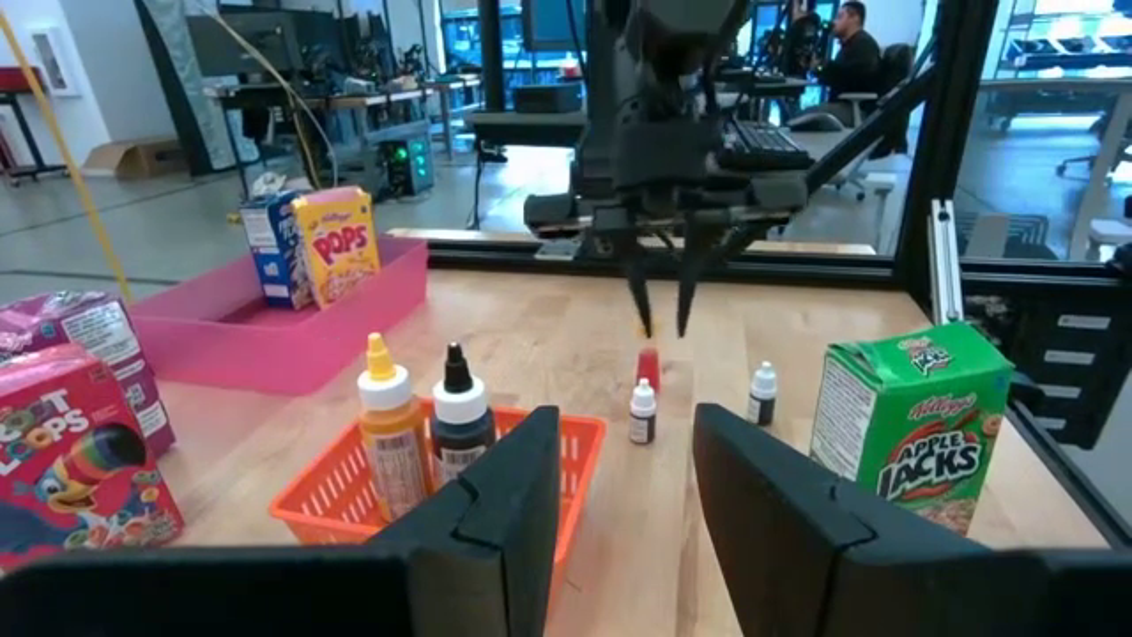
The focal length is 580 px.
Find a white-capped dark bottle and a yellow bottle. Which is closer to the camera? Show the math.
White-capped dark bottle: pixel (644, 420), depth: about 40.3 cm
Yellow bottle: pixel (384, 425), depth: about 31.1 cm
Compare the depths: 31.1 < 40.3
Answer: yellow bottle
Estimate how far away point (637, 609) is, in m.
0.29
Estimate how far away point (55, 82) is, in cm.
480.9
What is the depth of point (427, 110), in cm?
509.7
